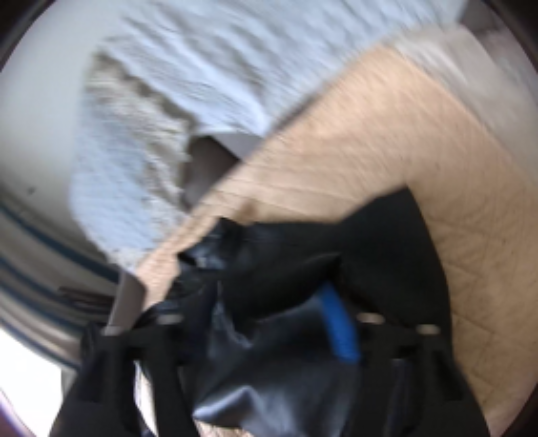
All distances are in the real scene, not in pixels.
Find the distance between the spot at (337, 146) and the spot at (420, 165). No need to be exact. The real-world distance between the spot at (337, 146) and the spot at (420, 165) is approximately 11 cm.
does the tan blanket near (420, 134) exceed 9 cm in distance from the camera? Yes.
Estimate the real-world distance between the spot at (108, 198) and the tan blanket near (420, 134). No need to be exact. In the real scene, the spot at (108, 198) and the tan blanket near (420, 134) are separated by 67 cm, point to point.
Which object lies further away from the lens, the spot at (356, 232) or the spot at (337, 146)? For the spot at (356, 232) versus the spot at (337, 146), the deeper object is the spot at (337, 146).
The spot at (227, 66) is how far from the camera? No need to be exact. Measured from the camera, the spot at (227, 66) is 23 cm away.
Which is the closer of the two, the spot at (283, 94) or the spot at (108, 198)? Of the spot at (108, 198) and the spot at (283, 94), the one nearer the lens is the spot at (283, 94).
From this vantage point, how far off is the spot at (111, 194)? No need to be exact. The spot at (111, 194) appears at a camera distance of 45 cm.
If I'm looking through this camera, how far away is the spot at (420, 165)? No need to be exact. The spot at (420, 165) is at a depth of 14 cm.
